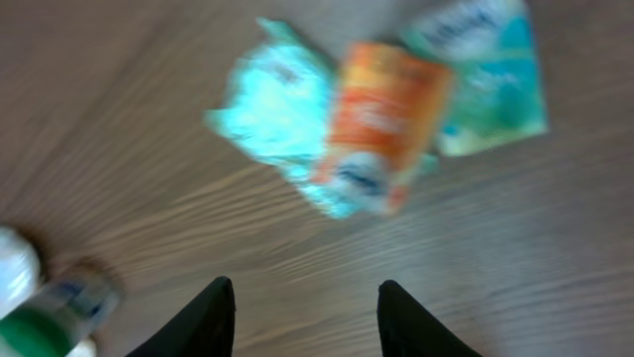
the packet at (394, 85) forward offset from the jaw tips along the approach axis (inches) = 3.3
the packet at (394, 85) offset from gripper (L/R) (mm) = 38 to the right
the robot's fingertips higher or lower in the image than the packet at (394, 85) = lower
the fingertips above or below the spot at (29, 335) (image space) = above
